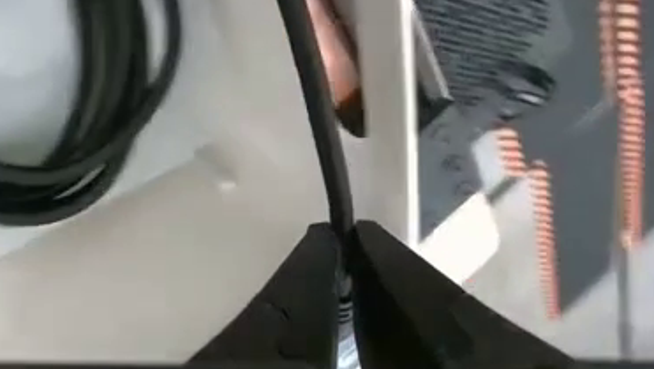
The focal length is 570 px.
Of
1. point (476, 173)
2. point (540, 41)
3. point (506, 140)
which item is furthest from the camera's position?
point (506, 140)

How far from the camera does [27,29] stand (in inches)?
5.43

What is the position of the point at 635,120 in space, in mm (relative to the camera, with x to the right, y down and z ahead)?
(1220, -256, 2349)

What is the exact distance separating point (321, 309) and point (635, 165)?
2.86 meters

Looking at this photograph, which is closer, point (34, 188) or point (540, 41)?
point (34, 188)

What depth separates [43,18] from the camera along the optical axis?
0.14 meters

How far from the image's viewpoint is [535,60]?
0.74 metres

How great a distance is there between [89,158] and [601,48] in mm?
2052

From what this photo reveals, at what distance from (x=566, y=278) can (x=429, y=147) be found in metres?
2.93

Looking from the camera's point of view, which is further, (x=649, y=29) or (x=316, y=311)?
(x=649, y=29)

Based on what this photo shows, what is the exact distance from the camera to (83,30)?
5.62 inches

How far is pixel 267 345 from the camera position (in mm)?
62

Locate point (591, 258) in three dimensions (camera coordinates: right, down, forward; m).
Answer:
(1.280, 0.355, 2.913)

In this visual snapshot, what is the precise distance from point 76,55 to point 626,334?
4505 millimetres

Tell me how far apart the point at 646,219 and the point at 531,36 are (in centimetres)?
273.5

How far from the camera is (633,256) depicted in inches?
128.18

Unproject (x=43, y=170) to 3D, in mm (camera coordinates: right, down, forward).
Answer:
(-77, -4, 150)

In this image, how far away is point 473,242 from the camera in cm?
33.4

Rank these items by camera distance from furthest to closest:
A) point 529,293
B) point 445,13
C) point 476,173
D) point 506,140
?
point 529,293 → point 506,140 → point 445,13 → point 476,173

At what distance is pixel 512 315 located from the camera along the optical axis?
9.125 ft

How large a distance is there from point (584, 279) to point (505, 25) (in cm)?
267.4

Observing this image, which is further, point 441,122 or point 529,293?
point 529,293

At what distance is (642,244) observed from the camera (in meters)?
3.22
